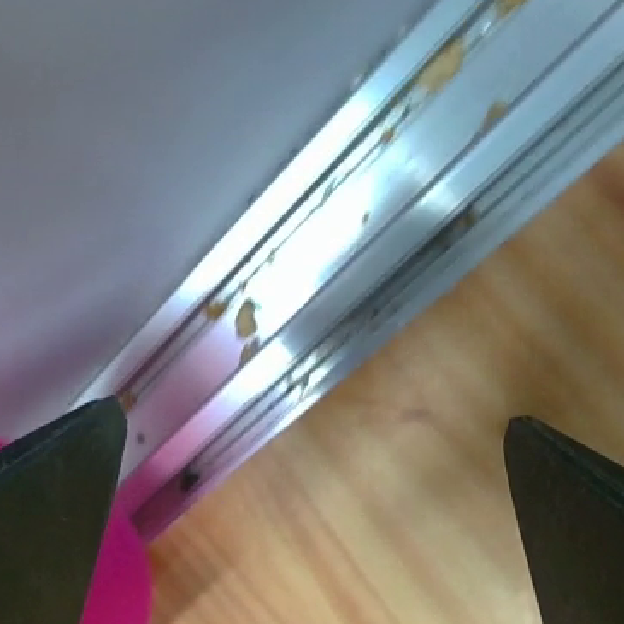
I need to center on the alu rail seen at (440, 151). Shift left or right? right
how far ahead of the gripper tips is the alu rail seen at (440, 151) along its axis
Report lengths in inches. 3.1
